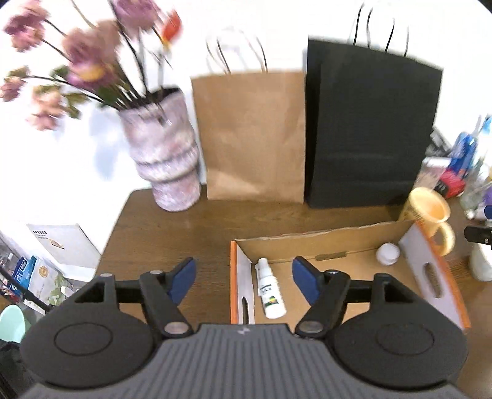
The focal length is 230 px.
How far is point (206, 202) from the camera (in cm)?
50.2
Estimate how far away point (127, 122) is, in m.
0.336
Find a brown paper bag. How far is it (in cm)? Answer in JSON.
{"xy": [250, 115], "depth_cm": 39.2}
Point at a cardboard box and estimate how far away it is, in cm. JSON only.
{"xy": [347, 249], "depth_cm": 37.0}
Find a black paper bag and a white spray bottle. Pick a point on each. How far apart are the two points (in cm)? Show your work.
Black paper bag: pixel (371, 103), depth ≈ 31.4 cm
White spray bottle: pixel (274, 306), depth ≈ 29.4 cm
Gap across the image ≈ 35.5 cm
Depth gap = 31.4 − 29.4 = 2.0 cm
Straight-line distance = √(gap across the image² + depth gap²) = √(35.5² + 2.0²) = 35.6 cm
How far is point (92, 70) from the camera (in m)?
0.195
